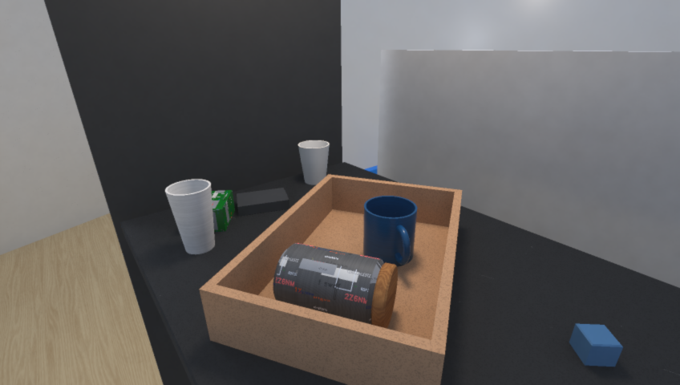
How distant is the cube at pixel (595, 345) from the cup at pixel (193, 213)? Roughly is fine.
Answer:
21in
In the actual world, the point at (317, 14) is how far from the jar at pixel (337, 283)? Roughly is fine.
Answer:
28in
The cube at pixel (595, 345) — depth? Roughly is fine.
Answer:
14in
Report the depth value at the cup at pixel (193, 213). Roughly is fine.
Answer:
21in
Quick one: depth of the point at (136, 269)? Roughly is fine.
Answer:
30in
The point at (313, 192) from the point at (136, 269), distance? Roughly is fine.
Answer:
18in
